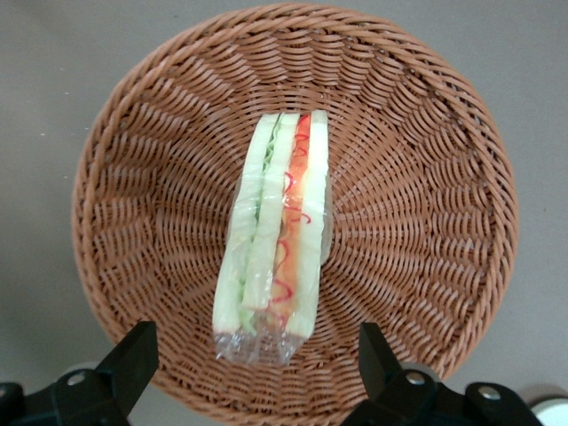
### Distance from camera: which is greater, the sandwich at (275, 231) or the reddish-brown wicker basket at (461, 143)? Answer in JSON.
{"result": "reddish-brown wicker basket"}

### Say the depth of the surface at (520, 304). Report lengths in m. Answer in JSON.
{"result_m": 0.289}

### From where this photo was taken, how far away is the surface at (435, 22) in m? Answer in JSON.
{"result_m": 0.248}

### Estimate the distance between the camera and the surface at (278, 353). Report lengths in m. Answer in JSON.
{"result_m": 0.159}

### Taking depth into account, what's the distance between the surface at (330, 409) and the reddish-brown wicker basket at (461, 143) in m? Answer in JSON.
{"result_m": 0.209}

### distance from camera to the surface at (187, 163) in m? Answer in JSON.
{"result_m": 0.261}

